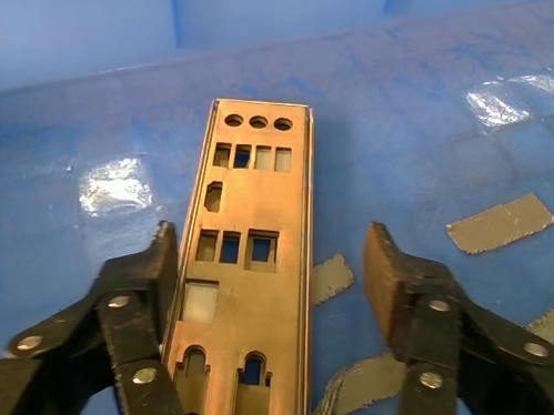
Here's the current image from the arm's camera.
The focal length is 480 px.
Euclidean the surface at (175, 28)–the surface at (74, 8) - 5.8 cm.
the surface at (366, 157) distance from the surface at (62, 24) - 18.5 cm.
the surface at (489, 7) z-depth - 35.8 cm.
range to the surface at (366, 157) - 26.5 cm.
distance camera to the surface at (175, 28) - 29.2 cm.
the surface at (62, 24) distance to camera - 26.8 cm.
